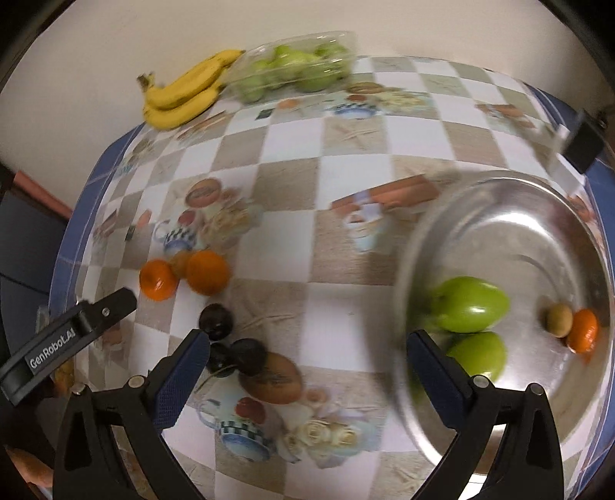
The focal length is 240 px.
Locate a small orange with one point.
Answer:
[582, 331]

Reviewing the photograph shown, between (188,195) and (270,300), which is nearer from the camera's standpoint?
(270,300)

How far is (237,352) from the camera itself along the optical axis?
14.8cm

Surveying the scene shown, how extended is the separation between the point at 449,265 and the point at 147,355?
28.7cm

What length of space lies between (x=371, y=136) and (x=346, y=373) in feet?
0.693

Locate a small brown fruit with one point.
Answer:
(559, 319)

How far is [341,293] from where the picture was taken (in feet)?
0.545

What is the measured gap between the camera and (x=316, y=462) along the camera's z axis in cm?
12.8

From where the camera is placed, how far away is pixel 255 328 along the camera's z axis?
0.570ft

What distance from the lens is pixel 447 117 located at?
0.190m

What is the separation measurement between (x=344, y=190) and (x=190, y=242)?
15.7 centimetres

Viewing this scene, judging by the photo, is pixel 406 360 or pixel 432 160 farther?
pixel 432 160

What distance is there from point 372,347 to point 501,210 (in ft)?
0.504

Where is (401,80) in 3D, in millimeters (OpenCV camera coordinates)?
(126, -244, 225)

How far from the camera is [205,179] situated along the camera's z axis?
241 mm

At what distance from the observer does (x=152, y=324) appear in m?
0.201

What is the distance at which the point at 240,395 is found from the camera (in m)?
0.158

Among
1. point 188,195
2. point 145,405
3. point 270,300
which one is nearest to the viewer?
point 145,405

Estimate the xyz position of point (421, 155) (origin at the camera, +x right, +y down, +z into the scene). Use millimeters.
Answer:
(107, -101, 183)

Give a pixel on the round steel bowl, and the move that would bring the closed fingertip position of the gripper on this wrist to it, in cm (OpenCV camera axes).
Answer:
[500,215], offset (15.9, -7.7, 1.4)
